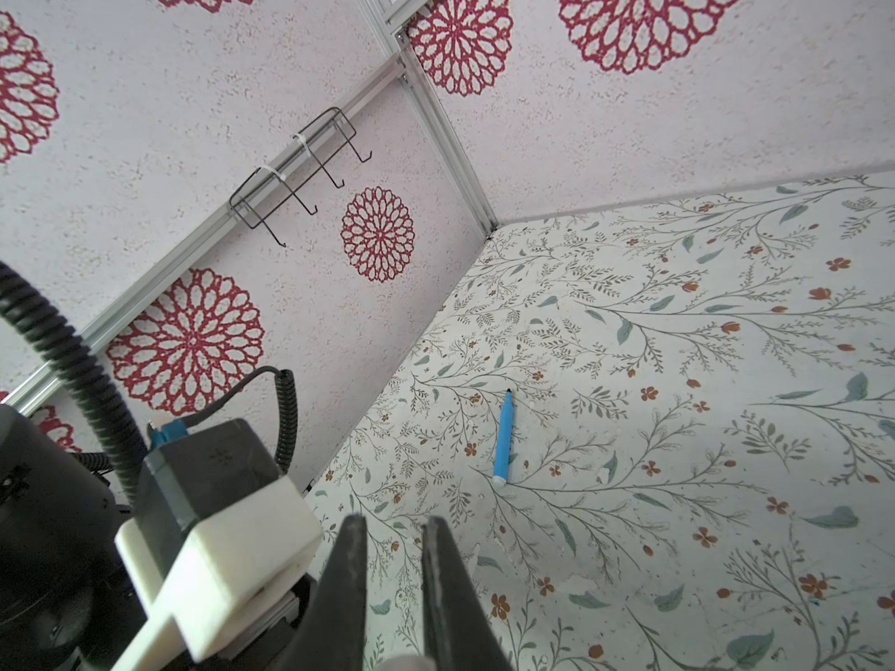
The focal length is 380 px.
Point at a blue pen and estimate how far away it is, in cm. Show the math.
Location: (506, 407)
Endpoints: (499, 486), (510, 389)
Size in the image = sqrt((510 - 499)**2 + (486 - 389)**2) = 98 px
Physical size ~ 11.9 cm
Depth = focal length * physical size / size in the image = 380 * 11.9 / 98 = 46.1 cm
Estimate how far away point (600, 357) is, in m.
0.461
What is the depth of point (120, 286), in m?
0.509
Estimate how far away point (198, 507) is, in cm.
9.5
